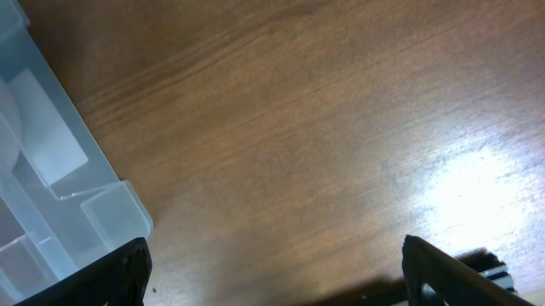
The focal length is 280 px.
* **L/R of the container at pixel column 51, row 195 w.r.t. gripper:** Left.
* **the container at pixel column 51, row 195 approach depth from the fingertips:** 21.6 centimeters.
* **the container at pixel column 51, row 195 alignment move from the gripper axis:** 27.6 centimeters left, then 12.2 centimeters down.
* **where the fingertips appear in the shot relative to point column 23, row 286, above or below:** Above.
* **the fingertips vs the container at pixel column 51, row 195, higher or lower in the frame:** Lower.
